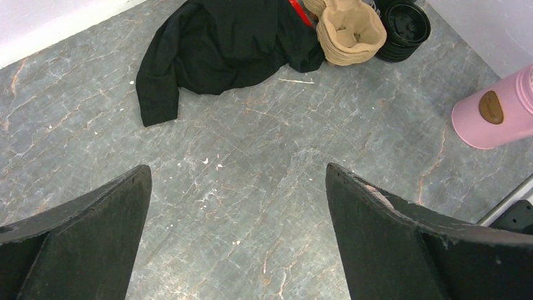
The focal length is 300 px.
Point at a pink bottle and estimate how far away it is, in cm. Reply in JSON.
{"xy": [496, 108], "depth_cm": 48.9}
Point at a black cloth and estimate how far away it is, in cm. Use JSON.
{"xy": [227, 40], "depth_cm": 52.4}
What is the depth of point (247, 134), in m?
0.544
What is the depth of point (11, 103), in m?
0.530
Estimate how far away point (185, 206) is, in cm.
49.9
